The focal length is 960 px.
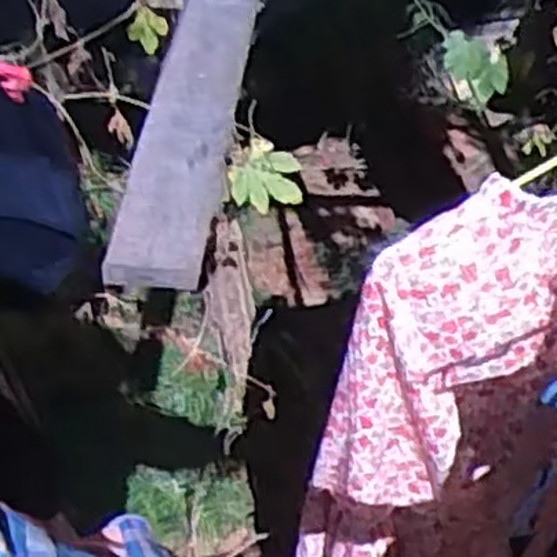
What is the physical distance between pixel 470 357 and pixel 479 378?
32 millimetres

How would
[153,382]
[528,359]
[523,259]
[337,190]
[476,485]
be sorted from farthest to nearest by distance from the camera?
[337,190] > [153,382] > [476,485] > [528,359] > [523,259]

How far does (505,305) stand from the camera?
0.787 meters

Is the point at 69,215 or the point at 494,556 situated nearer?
the point at 69,215

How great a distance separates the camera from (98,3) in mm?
922

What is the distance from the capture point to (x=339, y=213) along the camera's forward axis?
2694 mm

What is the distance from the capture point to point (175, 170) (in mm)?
567

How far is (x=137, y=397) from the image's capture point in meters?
1.504

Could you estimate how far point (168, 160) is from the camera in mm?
573

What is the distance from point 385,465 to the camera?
96.2cm

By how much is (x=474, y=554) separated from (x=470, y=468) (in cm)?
16.4

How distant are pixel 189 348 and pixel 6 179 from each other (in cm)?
92.4

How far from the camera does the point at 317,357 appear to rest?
1734 millimetres

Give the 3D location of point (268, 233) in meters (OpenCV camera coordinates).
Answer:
(-0.027, -0.117, 2.487)

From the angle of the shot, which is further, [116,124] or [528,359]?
[116,124]

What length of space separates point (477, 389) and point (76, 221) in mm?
387

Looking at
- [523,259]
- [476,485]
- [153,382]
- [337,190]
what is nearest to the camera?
[523,259]

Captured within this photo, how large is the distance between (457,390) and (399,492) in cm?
17.3

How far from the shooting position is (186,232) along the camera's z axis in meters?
0.533

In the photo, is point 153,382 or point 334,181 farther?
point 334,181

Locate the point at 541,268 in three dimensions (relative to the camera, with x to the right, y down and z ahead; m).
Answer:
(0.211, -0.008, 0.768)

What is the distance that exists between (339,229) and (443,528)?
156.5cm

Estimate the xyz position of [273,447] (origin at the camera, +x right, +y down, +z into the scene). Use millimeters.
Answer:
(-8, 283, 1623)
